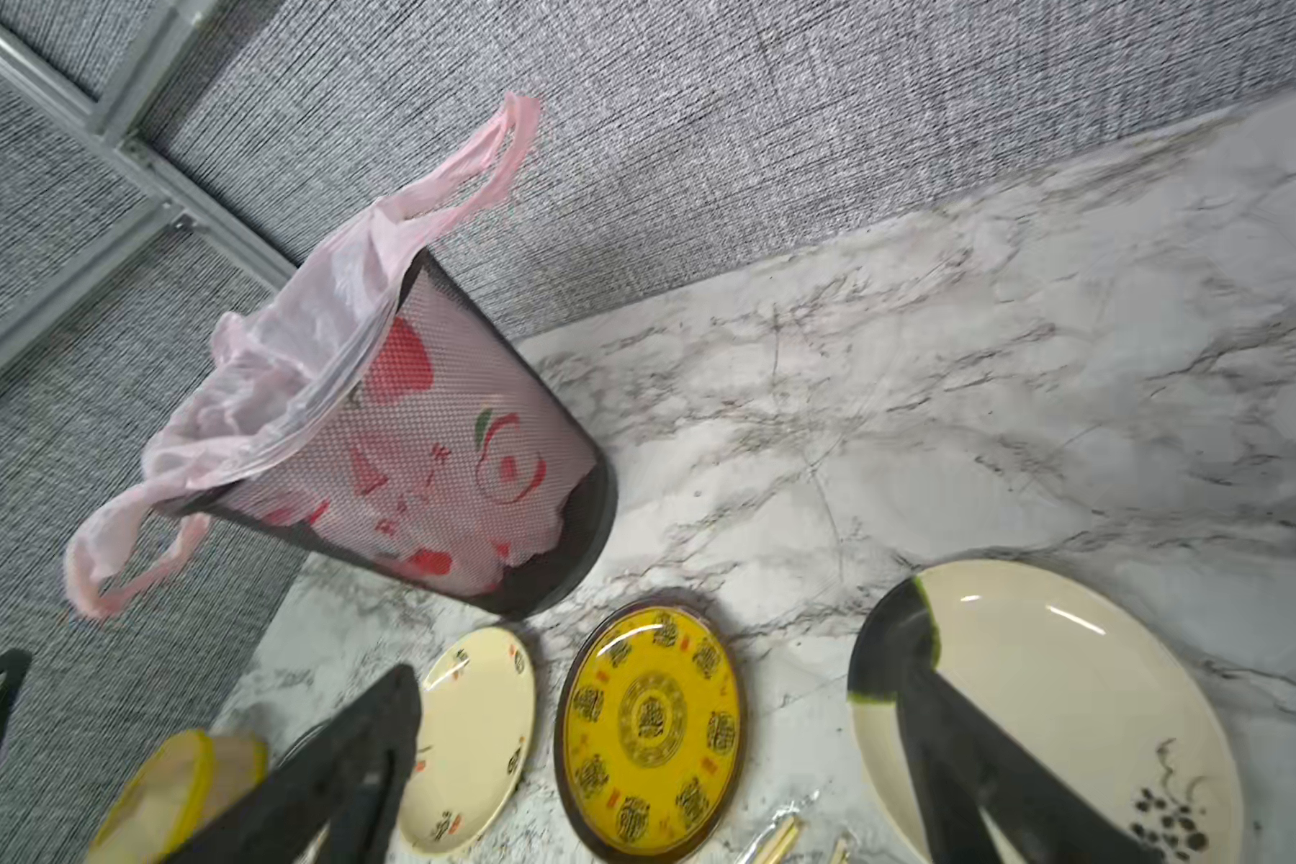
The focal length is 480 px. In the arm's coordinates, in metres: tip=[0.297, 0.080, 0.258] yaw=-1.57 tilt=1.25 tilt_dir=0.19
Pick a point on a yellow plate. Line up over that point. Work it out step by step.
Yellow plate: at (650, 712)
Going straight down, the gripper lands at: (881, 815)
Offset right in the picture ≈ -0.146 m
Offset up in the picture ≈ 0.060 m
Picture right, in the arm's axes = (cos(yaw), sin(yaw)) = (cos(-1.57), sin(-1.57)) = (0.001, -1.000)
Picture up, in the arm's axes = (-sin(yaw), cos(yaw)) = (1.000, 0.001)
Move = offset right × picture right + offset up × picture up = -0.146 × (0.001, -1.000) + 0.060 × (1.000, 0.001) = (0.060, 0.146) m
Target = tip + move = (0.297, 0.080) + (0.060, 0.146) = (0.357, 0.226) m
Distance to move = √(0.060² + 0.146²) = 0.158 m
Lined up already (within 0.02 m)? 0.158 ≥ 0.02, so no
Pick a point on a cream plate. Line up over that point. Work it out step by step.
Cream plate: at (477, 685)
Going straight down, the gripper lands at: (881, 815)
Offset right in the picture ≈ -0.326 m
Offset up in the picture ≈ 0.097 m
Picture right, in the arm's axes = (cos(yaw), sin(yaw)) = (cos(-1.57), sin(-1.57)) = (0.001, -1.000)
Picture up, in the arm's axes = (-sin(yaw), cos(yaw)) = (1.000, 0.001)
Move = offset right × picture right + offset up × picture up = -0.326 × (0.001, -1.000) + 0.097 × (1.000, 0.001) = (0.097, 0.326) m
Target = tip + move = (0.297, 0.080) + (0.097, 0.326) = (0.394, 0.406) m
Distance to move = √(0.097² + 0.326²) = 0.340 m
Lined up already (within 0.02 m)? 0.340 ≥ 0.02, so no
